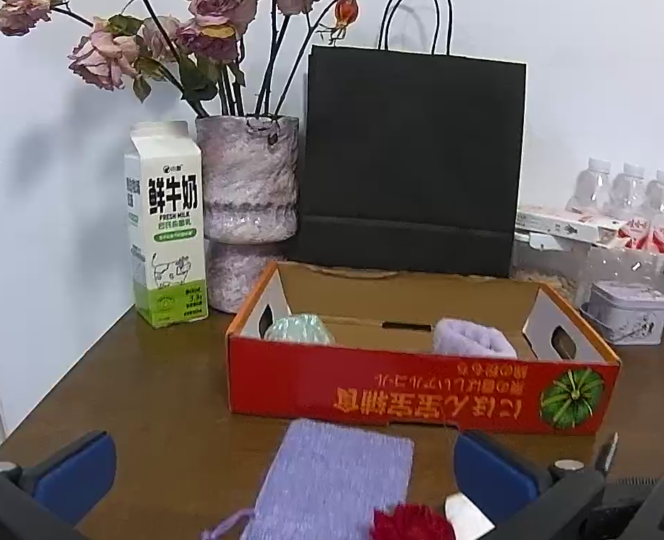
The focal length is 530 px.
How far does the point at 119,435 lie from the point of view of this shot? 15.1 inches
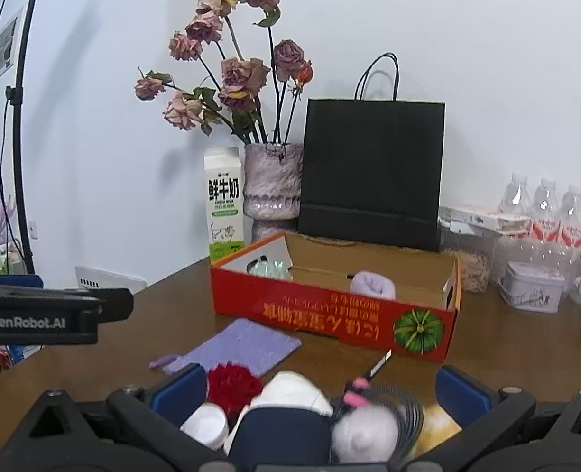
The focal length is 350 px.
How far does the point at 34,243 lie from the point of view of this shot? 52.9 inches
